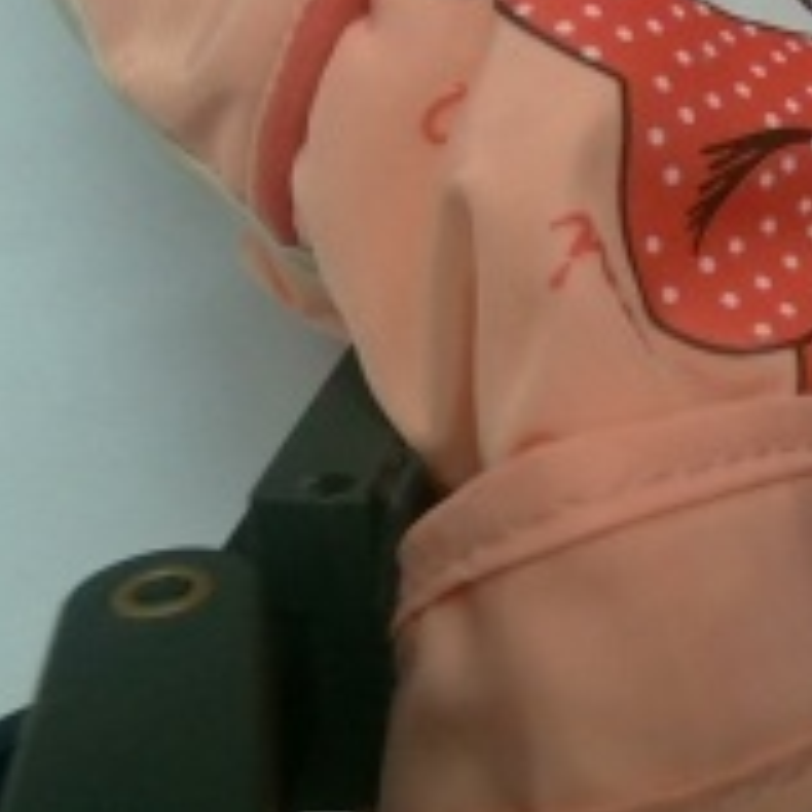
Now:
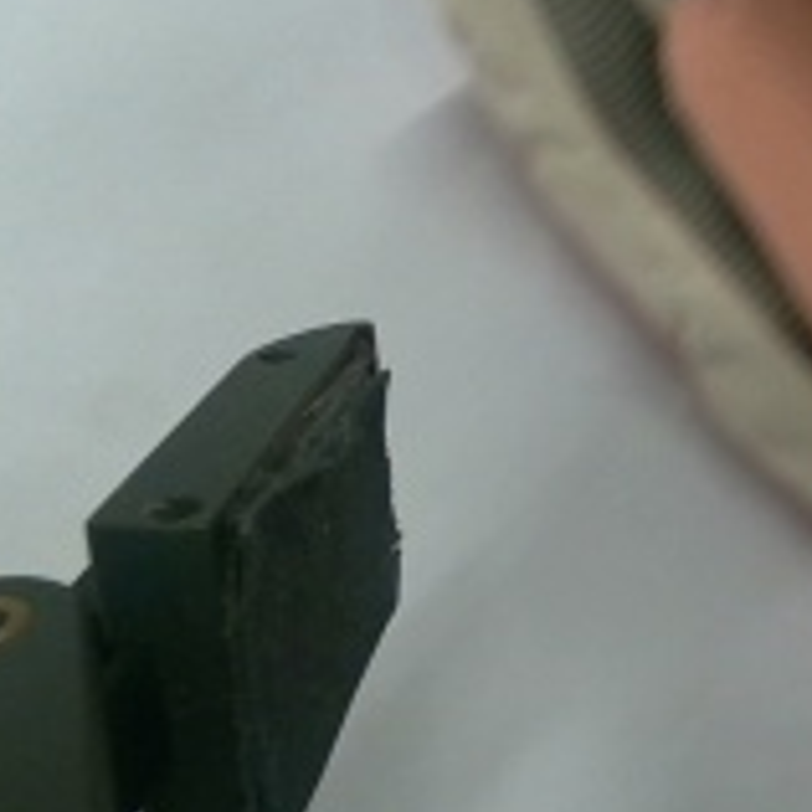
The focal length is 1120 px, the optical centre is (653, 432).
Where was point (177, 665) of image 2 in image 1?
on the gripper
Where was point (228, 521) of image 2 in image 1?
on the gripper
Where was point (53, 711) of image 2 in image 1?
on the gripper
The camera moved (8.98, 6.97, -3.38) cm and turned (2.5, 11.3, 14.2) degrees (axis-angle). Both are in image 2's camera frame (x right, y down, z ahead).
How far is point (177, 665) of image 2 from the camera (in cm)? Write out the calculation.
Same point in image 1: it moves with the camera, so can't triangulate
Depth ≈ 7.4 cm
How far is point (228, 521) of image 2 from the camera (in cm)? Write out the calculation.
Same point in image 1: it moves with the camera, so can't triangulate
Depth ≈ 7.4 cm
